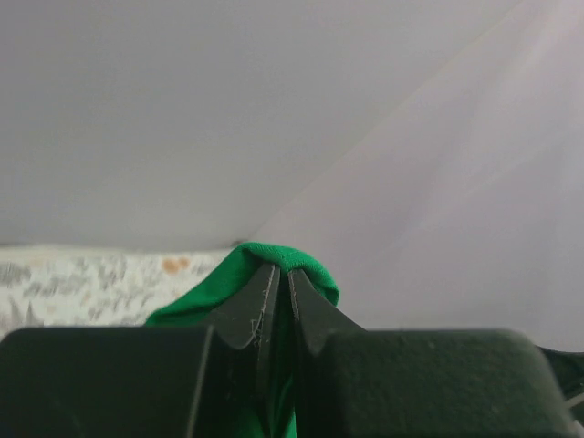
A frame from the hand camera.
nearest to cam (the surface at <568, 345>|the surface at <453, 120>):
surface at <568, 345>
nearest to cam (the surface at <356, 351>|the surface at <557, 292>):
surface at <356, 351>
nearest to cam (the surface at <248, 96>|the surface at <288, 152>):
surface at <248, 96>
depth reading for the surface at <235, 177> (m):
0.724
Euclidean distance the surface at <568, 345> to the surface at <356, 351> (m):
0.788
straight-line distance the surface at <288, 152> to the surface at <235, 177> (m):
0.121
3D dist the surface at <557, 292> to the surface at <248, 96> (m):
0.629
